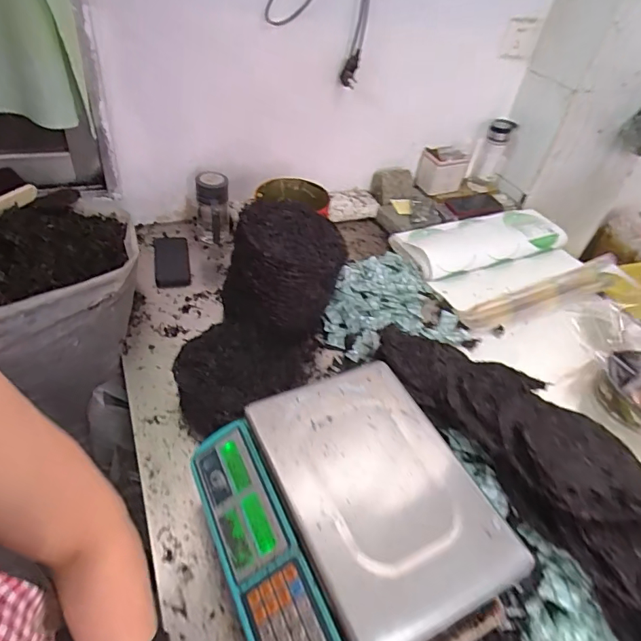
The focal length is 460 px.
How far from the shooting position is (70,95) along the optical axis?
0.856 m

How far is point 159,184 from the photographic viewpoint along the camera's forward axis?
1108mm

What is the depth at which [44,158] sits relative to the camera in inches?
40.90

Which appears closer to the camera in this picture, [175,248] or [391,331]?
[391,331]

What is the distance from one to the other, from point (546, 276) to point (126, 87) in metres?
1.030

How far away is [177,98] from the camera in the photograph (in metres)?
0.997

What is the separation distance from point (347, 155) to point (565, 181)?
667 mm

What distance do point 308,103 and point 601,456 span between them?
0.996 m

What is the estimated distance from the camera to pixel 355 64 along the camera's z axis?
1048 millimetres

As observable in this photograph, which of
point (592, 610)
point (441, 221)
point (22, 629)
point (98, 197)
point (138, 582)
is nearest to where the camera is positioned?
point (22, 629)

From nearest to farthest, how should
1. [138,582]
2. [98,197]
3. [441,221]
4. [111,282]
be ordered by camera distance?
[138,582] < [111,282] < [98,197] < [441,221]

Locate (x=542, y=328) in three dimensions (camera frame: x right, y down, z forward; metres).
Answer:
(0.507, 0.019, 1.062)

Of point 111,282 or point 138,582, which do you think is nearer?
point 138,582

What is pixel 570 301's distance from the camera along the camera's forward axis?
116.2cm

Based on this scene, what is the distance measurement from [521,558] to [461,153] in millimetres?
1037

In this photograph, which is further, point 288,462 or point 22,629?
point 288,462

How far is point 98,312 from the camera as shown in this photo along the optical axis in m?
0.813

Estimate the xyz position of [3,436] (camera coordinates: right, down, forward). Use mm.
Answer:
(-186, 68, 272)

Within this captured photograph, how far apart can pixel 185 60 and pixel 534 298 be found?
908 mm

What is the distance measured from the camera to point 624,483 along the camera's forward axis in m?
0.649

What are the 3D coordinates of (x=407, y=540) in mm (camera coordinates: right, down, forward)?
(99, 252, 530)

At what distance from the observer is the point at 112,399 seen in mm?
829

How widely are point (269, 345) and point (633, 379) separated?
0.649 meters
